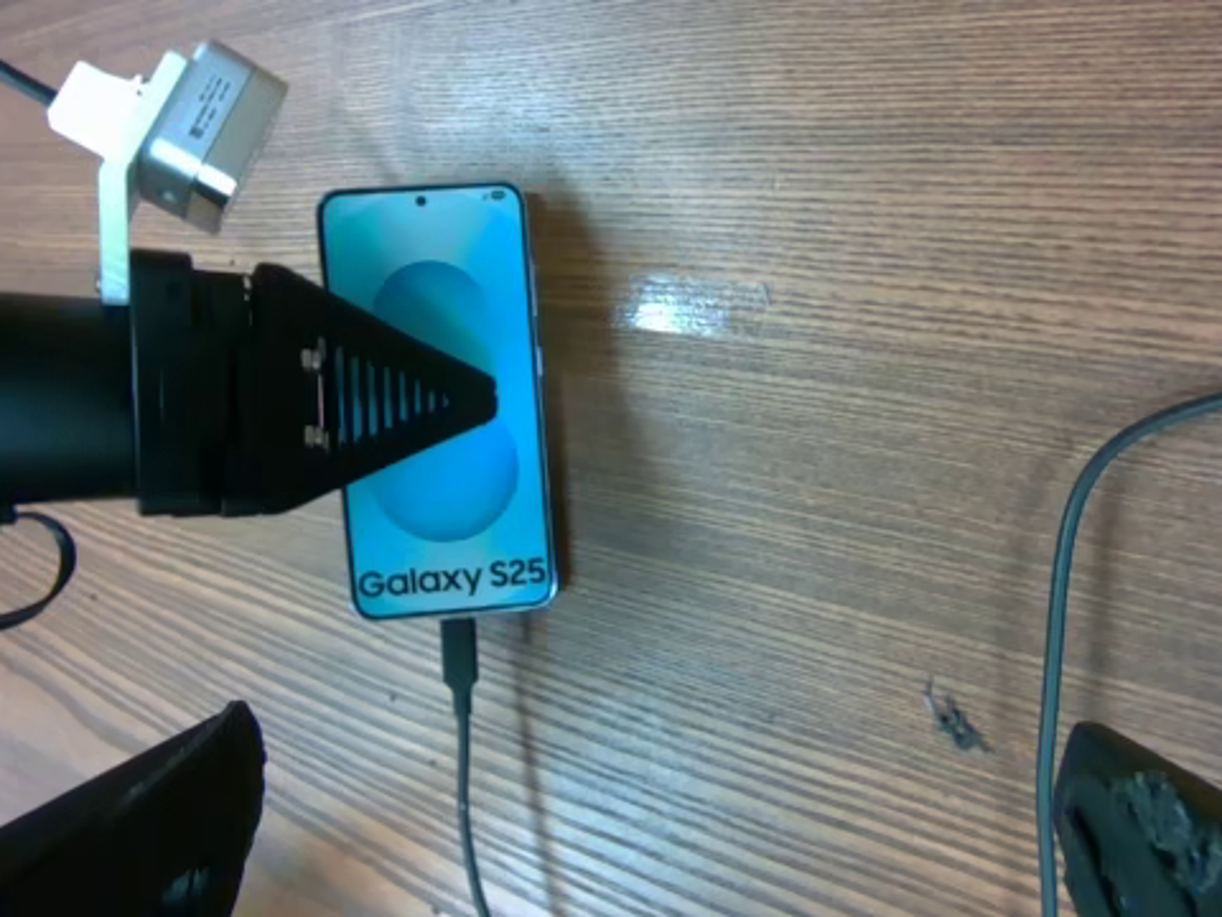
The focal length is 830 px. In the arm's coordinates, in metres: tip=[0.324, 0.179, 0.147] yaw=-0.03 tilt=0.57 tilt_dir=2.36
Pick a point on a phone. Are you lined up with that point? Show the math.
Phone: at (423, 245)
Spot straight below the gripper: (896, 551)
Gap right in the image ≈ -0.144 m
Gap up in the image ≈ 0.093 m
Image right, in the arm's axes = (cos(yaw), sin(yaw)) = (cos(-0.03), sin(-0.03)) = (1.000, -0.030)
Image up, in the arm's axes = (-sin(yaw), cos(yaw)) = (0.030, 1.000)
Move = gap right × image right + gap up × image up = -0.144 × (1.000, -0.030) + 0.093 × (0.030, 1.000) = (-0.141, 0.097) m
Goal = tip + move = (0.324, 0.179) + (-0.141, 0.097) = (0.183, 0.276) m
Distance to move = √((-0.141)² + 0.097²) = 0.171 m
Lined up (within 0.02 m)? 0.171 ≥ 0.02, so no
